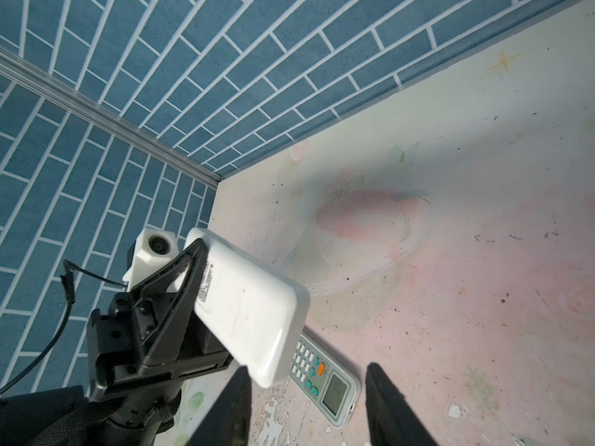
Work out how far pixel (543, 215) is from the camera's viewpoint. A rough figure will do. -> 23 centimeters
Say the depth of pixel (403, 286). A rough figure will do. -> 30 centimeters
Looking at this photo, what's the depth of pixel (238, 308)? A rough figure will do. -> 15 centimeters
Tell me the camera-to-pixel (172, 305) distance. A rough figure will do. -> 17 centimeters
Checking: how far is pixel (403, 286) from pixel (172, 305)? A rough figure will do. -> 25 centimeters
